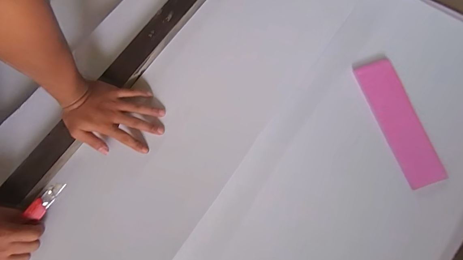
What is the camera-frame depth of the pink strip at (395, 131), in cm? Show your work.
Edges: (369, 62), (430, 184)
True size parallel to the image plane ≈ 28.9 cm
Size in pixels = √((430 − 369)² + (184 − 62)²) = 136 px
Focal length ≈ 270 px
Depth = focal length × true size ÷ size in pixels = 270 × 28.9 ÷ 136 = 57.4 cm
